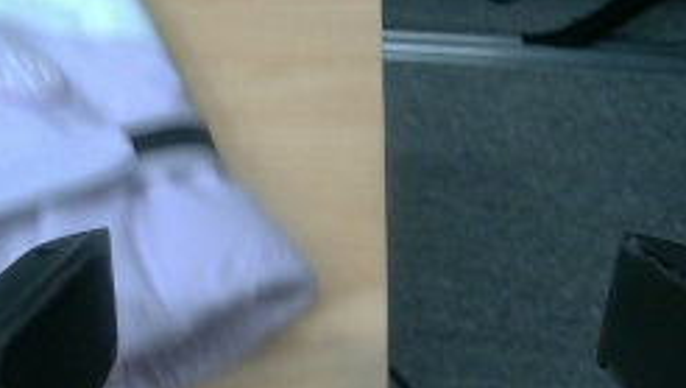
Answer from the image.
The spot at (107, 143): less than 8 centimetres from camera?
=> no
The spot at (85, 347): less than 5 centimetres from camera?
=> no
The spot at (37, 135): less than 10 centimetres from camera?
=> no
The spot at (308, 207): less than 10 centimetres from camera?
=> no
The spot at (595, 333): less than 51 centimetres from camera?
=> no
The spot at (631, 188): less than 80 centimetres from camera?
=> no
